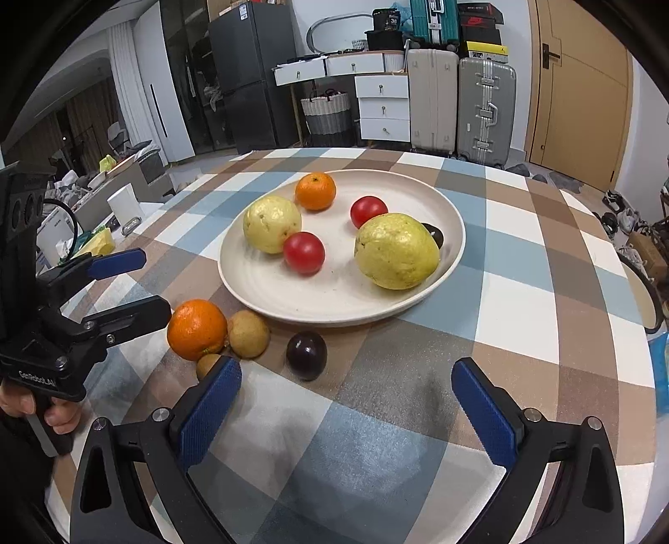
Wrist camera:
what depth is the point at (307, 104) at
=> ~1.571 m
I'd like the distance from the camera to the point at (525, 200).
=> ~0.255 m
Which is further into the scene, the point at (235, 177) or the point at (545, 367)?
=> The point at (235, 177)
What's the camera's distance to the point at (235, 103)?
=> ~1.815 m
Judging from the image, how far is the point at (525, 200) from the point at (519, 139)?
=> ~2.225 m
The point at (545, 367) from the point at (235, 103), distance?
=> ~2.771 m
